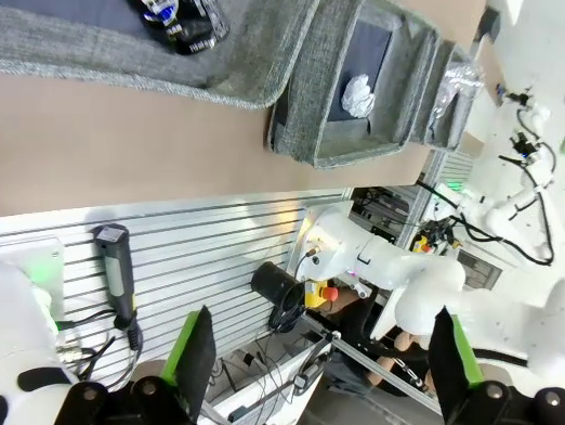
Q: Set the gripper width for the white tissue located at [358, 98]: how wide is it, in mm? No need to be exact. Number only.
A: 46
